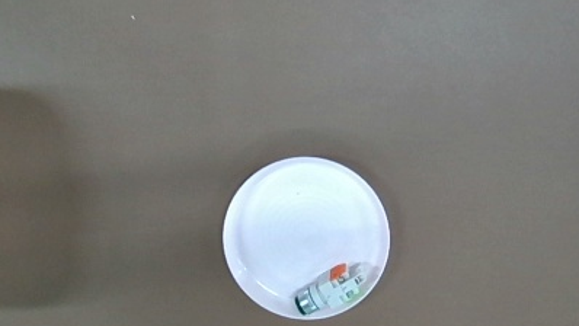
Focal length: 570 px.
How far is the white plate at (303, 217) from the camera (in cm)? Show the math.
Actual span ≈ 18.5 cm
Opposite edges: (223, 238), (389, 238)
Span in the image = 389 − 223 = 166 px
Distance = focal length × actual span ÷ span in the image = 570 × 18.5 ÷ 166 = 63.5 cm
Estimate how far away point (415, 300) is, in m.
0.65
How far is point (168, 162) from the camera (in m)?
0.64
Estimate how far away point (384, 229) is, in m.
0.63
